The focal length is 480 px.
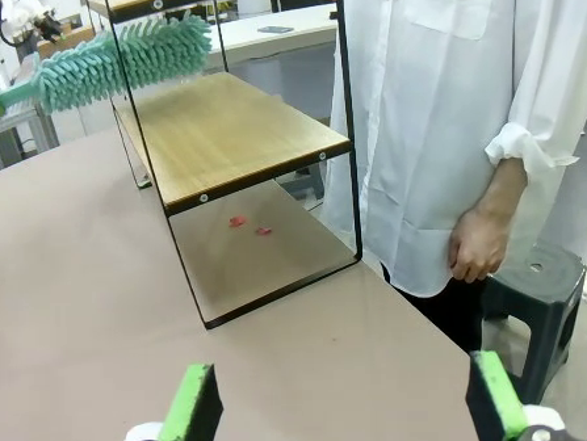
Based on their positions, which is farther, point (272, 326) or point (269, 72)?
point (269, 72)

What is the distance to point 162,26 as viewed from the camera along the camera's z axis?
2.191 feet

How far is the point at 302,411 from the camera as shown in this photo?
1.332ft

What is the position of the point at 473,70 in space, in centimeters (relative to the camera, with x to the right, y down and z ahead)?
(20.5, -17.5, 50.0)

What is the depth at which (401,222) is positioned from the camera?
65.8cm

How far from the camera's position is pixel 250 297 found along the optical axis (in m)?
0.547

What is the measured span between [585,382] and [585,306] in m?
0.322

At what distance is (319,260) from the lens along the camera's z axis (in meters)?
0.586

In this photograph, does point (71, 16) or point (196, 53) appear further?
point (71, 16)

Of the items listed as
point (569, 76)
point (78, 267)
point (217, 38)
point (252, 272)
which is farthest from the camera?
point (217, 38)

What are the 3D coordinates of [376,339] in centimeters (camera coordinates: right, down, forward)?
(8.3, 12.1, 46.5)

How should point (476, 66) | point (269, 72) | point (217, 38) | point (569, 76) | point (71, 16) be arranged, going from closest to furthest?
point (569, 76), point (476, 66), point (217, 38), point (269, 72), point (71, 16)

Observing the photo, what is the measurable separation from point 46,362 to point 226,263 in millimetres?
262

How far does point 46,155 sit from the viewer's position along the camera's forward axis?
41.30 inches

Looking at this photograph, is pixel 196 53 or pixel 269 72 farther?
pixel 269 72

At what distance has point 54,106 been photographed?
2.085 ft

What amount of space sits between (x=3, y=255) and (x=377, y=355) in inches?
25.08

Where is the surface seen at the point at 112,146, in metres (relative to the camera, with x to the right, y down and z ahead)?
(-0.415, -0.170, 1.020)

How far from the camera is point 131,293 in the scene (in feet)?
1.899

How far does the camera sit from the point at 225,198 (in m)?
0.746

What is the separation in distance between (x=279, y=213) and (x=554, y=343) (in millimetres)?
803

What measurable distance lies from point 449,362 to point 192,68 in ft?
1.849

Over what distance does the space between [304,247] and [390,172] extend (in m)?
0.161
